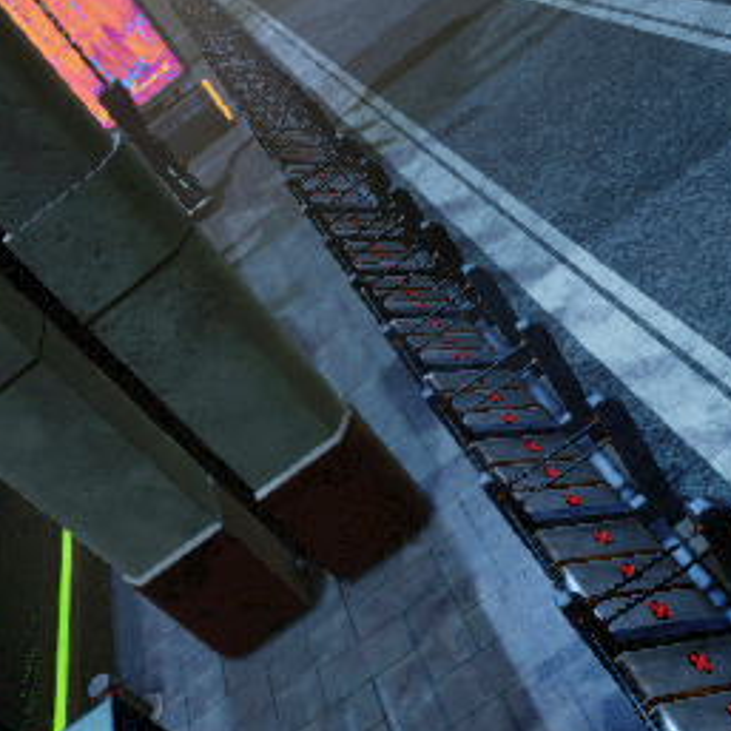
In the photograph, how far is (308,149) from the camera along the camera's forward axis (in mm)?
15349

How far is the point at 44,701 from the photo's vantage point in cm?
977

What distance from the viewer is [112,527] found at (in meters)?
6.79

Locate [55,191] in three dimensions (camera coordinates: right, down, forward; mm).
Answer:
(-1806, -966, 5863)

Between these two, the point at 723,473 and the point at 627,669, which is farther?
the point at 723,473

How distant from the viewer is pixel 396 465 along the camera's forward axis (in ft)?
24.4

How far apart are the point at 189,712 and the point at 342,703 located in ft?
5.52

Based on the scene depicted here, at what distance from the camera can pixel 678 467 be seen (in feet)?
20.9

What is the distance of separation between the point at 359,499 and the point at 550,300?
10.2ft

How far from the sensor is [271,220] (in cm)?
1532

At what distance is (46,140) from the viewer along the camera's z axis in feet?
18.9

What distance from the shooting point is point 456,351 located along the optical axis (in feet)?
27.1

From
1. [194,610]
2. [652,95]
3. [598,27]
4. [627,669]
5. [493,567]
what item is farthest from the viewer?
[598,27]

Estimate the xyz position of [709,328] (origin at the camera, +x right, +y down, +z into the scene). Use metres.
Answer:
(2.82, -0.27, 7.31)

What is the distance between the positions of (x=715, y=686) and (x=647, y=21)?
406 inches

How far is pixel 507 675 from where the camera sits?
587cm

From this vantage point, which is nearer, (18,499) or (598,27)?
(18,499)

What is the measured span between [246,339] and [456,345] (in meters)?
2.53

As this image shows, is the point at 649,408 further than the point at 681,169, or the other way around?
the point at 681,169

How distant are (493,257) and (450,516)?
3.77 metres

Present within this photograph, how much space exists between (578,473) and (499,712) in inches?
69.9

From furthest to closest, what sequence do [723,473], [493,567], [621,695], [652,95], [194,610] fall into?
[652,95] > [194,610] > [493,567] > [723,473] > [621,695]

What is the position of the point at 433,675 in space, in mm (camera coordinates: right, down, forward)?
(497, 2242, 6253)
